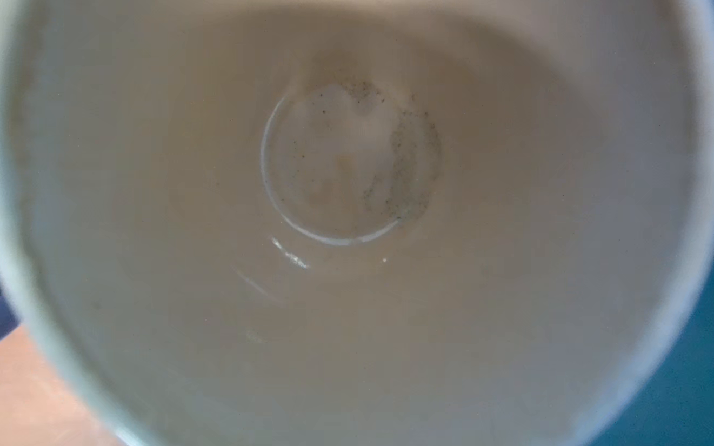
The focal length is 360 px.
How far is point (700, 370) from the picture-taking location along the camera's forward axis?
216mm

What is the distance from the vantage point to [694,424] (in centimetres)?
22.1

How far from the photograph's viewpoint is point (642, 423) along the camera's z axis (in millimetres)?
219

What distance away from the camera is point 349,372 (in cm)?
6.9

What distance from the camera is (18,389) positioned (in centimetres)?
18.7

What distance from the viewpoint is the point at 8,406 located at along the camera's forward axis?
0.188 m
